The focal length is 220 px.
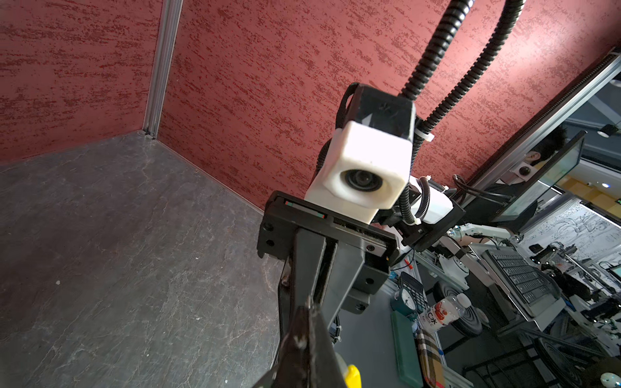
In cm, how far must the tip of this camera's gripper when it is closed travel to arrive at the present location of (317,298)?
3.1

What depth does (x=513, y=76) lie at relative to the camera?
553 mm

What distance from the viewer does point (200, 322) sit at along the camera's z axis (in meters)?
0.46

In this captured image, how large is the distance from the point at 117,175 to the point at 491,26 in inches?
40.21

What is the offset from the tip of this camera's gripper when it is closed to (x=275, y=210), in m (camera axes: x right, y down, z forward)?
(-0.021, -0.039, 0.056)

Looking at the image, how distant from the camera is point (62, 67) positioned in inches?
19.20

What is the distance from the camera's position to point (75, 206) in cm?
48.9

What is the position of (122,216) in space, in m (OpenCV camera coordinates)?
(-0.450, 0.055, 0.528)

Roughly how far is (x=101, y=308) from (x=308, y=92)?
0.67 m

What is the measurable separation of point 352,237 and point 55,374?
0.49 m

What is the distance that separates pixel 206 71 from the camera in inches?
27.75

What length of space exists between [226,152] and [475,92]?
794 mm

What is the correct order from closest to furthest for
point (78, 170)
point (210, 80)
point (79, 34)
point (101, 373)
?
point (101, 373) → point (79, 34) → point (78, 170) → point (210, 80)

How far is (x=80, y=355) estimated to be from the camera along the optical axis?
34.6cm

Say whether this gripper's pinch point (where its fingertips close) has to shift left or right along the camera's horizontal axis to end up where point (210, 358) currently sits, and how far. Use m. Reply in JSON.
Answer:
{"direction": "left", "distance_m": 0.192}

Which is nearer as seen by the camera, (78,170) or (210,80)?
(78,170)

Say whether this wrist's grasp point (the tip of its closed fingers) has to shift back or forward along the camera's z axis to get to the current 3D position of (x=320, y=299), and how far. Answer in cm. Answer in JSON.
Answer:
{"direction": "forward", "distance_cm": 2.7}

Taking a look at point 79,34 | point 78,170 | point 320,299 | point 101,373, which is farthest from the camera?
point 78,170

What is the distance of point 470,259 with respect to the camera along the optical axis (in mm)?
702

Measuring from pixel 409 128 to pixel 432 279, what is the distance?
1.63 meters

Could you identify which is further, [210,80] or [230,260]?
[210,80]

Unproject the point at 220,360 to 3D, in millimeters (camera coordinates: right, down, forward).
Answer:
(-175, 314, 436)

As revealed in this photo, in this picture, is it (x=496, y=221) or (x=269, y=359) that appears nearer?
(x=269, y=359)

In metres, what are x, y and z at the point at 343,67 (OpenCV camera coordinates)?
(0.101, -0.332, 0.619)

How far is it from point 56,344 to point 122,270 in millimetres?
132

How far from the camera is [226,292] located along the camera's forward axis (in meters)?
0.53

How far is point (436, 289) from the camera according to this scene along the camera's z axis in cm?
136.5
